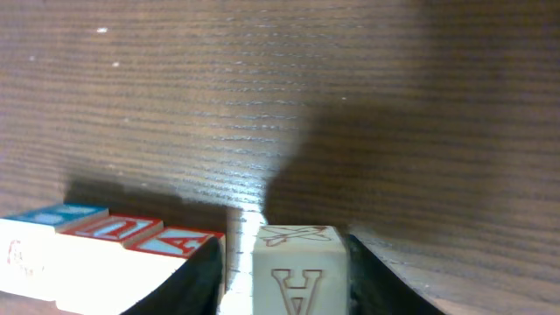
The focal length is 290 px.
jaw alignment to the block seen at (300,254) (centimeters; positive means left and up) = (-0.7, 1.1)
